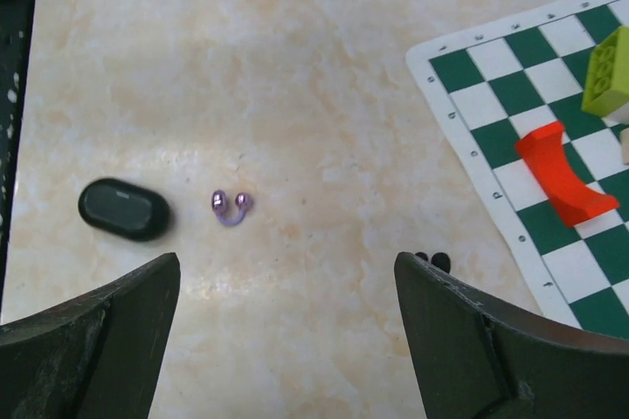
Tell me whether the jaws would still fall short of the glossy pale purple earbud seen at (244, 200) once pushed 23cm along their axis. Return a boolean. False
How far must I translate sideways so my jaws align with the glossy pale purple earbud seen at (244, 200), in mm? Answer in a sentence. The lateral shift required before the jaws line up with the glossy pale purple earbud seen at (244, 200) is 35mm to the left.
